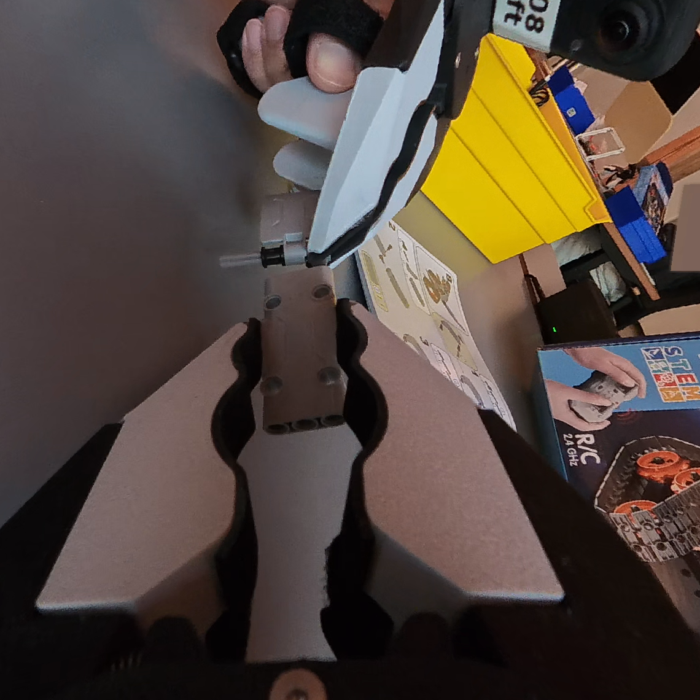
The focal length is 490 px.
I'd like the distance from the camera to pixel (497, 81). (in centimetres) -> Roughly 34.1 centimetres.
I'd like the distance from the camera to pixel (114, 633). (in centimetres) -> Roughly 5.7 centimetres.
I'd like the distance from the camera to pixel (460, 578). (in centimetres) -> Roughly 6.7 centimetres.
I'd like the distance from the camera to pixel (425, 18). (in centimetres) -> Roughly 16.9 centimetres.
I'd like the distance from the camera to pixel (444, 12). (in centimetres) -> Roughly 18.6 centimetres.
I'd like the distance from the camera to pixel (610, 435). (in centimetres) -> Roughly 33.2 centimetres.
